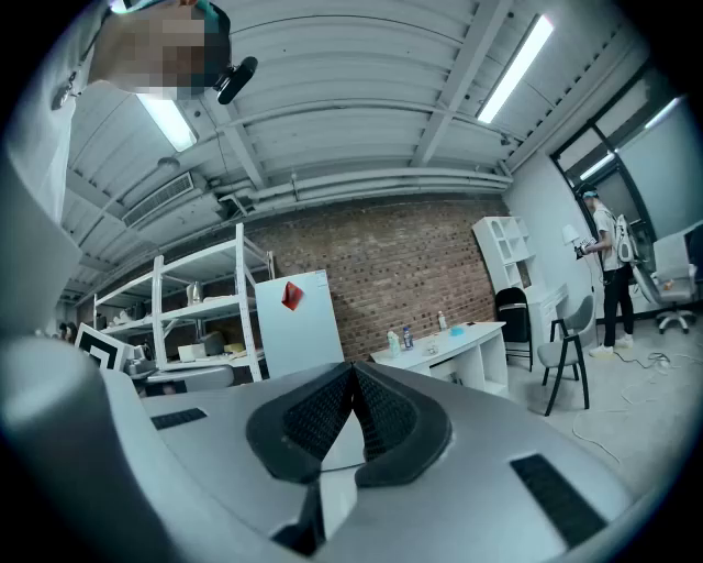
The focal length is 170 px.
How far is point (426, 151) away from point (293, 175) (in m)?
1.51

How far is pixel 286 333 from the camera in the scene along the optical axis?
101.9 cm

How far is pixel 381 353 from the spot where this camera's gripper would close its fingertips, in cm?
155.5

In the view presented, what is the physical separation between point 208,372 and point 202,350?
58.47 inches

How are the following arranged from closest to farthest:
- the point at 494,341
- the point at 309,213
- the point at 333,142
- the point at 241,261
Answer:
the point at 241,261 < the point at 494,341 < the point at 333,142 < the point at 309,213

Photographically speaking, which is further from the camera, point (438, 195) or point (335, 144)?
point (438, 195)

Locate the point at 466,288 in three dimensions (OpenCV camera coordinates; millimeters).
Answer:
(1408, 96, 1836)

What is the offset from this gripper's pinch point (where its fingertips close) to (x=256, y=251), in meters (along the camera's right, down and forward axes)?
(-0.864, -0.322, 1.271)

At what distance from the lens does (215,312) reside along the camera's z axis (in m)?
1.23

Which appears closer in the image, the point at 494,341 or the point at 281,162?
the point at 494,341

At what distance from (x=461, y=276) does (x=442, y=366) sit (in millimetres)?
1100

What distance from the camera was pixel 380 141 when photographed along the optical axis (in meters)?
1.56

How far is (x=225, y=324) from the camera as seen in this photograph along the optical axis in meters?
1.53

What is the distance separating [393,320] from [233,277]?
1815 mm

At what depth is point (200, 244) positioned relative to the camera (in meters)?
1.70

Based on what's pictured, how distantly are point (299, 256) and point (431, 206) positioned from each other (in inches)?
72.58

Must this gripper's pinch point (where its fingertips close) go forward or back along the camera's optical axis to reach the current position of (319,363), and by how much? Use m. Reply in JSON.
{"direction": "forward", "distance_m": 0.894}

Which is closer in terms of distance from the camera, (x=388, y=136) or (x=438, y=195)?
(x=388, y=136)

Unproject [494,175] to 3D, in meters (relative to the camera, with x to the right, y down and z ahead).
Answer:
(2.116, -1.572, 1.782)

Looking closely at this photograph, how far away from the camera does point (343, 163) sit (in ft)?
5.89

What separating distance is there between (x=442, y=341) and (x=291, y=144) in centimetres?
241.4

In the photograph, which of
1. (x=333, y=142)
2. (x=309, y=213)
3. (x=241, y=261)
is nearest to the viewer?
(x=241, y=261)

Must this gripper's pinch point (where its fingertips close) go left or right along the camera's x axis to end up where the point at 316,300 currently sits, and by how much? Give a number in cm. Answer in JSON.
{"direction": "left", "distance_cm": 22.9}

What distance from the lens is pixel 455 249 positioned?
6.355ft

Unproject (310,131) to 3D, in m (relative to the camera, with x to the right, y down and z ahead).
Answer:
(-0.418, -1.476, 1.294)

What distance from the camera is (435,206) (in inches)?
81.04

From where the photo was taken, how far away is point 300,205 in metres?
1.89
